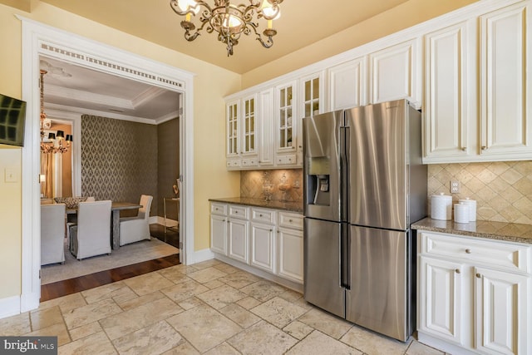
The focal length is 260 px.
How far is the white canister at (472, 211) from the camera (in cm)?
213.3
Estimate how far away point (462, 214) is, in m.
2.061
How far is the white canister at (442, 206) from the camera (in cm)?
219.3
